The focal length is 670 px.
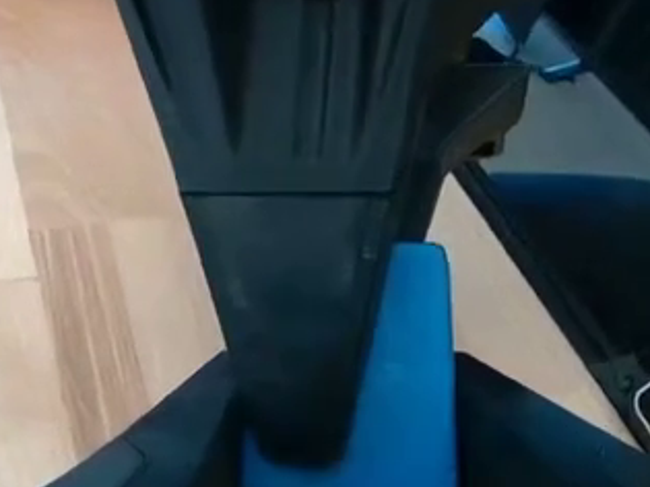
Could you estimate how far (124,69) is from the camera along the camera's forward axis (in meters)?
0.301

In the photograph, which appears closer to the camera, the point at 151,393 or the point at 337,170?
the point at 337,170

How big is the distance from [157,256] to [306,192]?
162 mm

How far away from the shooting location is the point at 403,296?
9.6 cm

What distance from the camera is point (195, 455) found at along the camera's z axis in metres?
0.070

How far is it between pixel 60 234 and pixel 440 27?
0.183 meters

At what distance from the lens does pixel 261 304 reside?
86mm

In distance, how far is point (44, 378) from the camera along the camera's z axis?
19.2 cm

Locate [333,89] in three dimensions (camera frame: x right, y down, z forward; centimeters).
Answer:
(0.1, -1.9, 8.3)

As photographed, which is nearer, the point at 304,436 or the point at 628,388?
the point at 304,436

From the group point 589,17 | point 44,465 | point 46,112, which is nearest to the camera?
point 44,465

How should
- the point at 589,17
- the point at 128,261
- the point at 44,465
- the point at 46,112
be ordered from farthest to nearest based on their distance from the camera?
the point at 589,17 → the point at 46,112 → the point at 128,261 → the point at 44,465

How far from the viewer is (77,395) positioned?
0.628 feet

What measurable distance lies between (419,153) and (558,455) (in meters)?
0.065

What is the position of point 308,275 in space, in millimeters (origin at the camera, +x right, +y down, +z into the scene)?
(-2, 4, 84)

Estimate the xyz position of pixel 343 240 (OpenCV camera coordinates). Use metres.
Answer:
(0.002, 0.000, 0.083)

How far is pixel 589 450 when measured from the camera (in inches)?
2.83

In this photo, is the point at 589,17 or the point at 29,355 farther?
the point at 589,17

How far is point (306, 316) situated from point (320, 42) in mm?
34

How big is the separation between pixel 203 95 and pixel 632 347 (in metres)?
0.235

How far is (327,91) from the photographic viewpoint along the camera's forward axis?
83 millimetres

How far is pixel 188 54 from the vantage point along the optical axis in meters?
0.084

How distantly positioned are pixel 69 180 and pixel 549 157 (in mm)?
1842
